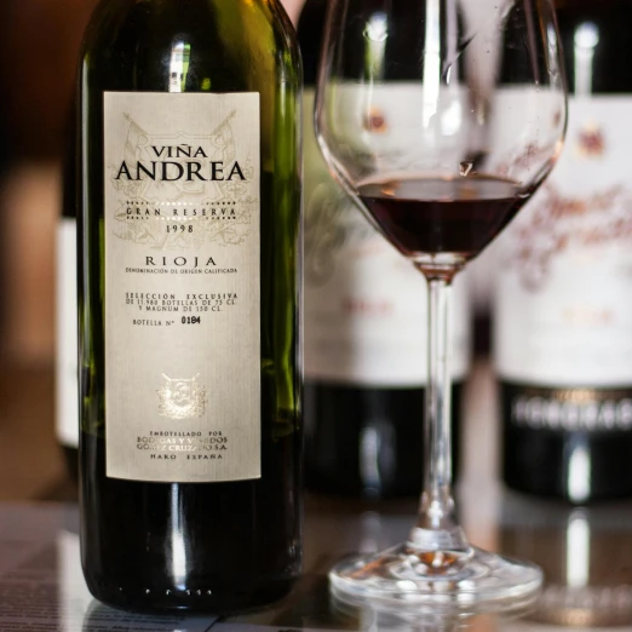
Q1. Is the bottle label at x=183, y=288 less than 0.5 metres away from where the picture was taken? Answer yes or no.
A1. No.

Q2. camera to the red wine in glass longer than camera to point x=615, y=76? Answer yes or no.
A2. No.

Q3. Tell me the distance between the camera and point x=280, y=298. In metres, please.
A3. 0.767

Q4. Find the depth of the glass stem. In metres, please.
A4. 0.805

Q5. the depth at the glass base? In metres, please.
A5. 0.789

